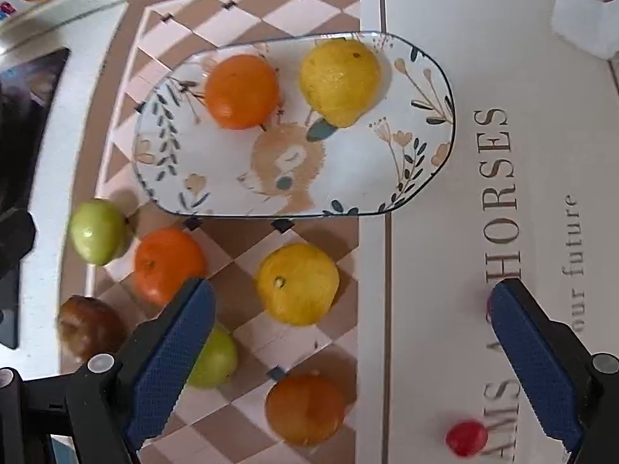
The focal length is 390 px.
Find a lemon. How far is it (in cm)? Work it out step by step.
Pixel: (340, 80)
Edges: (313, 46), (370, 109)
Apparent span = √((370 − 313)² + (109 − 46)²) = 85 px
Real span ≈ 6.4 cm
Depth = focal length × real span ÷ apparent span = 390 × 6.4 ÷ 85 = 29.4 cm
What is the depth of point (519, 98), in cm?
31.3
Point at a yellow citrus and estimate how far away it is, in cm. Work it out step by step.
Pixel: (298, 283)
Edges: (262, 261), (330, 306)
Apparent span = √((330 − 262)² + (306 − 261)²) = 82 px
Real span ≈ 5.4 cm
Depth = focal length × real span ÷ apparent span = 390 × 5.4 ÷ 82 = 25.7 cm
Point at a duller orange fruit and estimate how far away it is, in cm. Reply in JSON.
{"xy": [305, 408], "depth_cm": 21.9}
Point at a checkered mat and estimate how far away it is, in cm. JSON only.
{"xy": [241, 443], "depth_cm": 25.6}
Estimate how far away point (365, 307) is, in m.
0.281
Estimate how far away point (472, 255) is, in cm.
28.1
